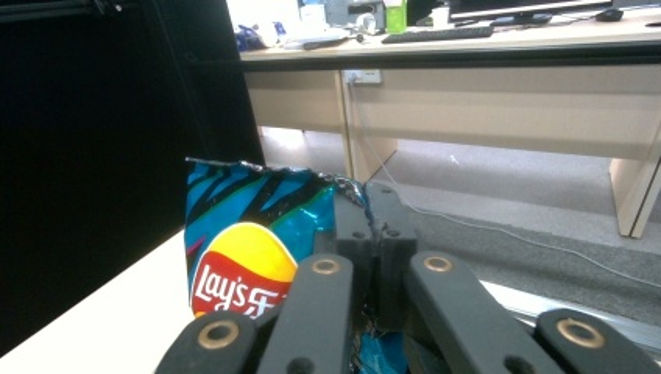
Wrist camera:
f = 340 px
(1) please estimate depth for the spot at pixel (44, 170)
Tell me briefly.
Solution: Around 101.6 centimeters.
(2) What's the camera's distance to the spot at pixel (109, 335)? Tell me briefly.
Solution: Approximately 41.8 centimeters.
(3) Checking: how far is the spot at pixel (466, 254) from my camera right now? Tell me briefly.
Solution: It's 135.4 centimeters away.
